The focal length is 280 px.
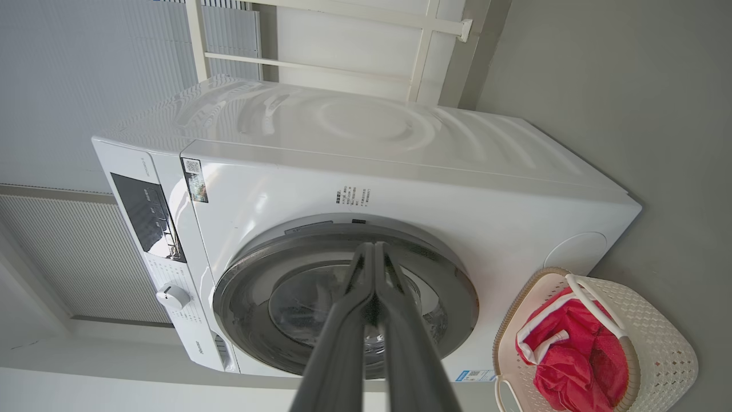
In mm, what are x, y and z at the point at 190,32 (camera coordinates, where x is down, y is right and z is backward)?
(-636, -641, -1023)

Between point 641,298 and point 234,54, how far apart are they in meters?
1.363

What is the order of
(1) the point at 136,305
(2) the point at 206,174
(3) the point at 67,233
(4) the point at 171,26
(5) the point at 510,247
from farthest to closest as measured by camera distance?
(1) the point at 136,305
(3) the point at 67,233
(4) the point at 171,26
(5) the point at 510,247
(2) the point at 206,174

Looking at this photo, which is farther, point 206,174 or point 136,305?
point 136,305

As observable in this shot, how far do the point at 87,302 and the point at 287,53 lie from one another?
2.086 metres

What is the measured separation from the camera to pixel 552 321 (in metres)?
0.453

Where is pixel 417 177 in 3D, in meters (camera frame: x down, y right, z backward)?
(-0.038, 0.076, -0.394)

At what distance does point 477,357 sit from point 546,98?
2.103ft

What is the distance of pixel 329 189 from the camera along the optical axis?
0.385 m

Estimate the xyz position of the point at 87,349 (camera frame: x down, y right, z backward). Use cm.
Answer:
(91.6, -173.3, -168.8)

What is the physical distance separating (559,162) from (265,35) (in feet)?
3.607

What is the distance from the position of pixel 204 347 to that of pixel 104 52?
119.7 cm

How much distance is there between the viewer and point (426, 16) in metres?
1.013

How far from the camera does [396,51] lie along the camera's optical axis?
43.95 inches

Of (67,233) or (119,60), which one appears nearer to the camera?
(119,60)

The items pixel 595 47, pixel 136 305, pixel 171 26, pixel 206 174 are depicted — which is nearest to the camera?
pixel 206 174

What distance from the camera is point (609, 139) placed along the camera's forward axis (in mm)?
493

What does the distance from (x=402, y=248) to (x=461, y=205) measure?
104mm

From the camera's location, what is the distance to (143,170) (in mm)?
387

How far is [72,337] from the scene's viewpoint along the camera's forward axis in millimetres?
1735

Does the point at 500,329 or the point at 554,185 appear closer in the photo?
the point at 554,185

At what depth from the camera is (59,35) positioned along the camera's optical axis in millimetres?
1011

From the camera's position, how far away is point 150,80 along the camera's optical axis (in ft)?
3.648
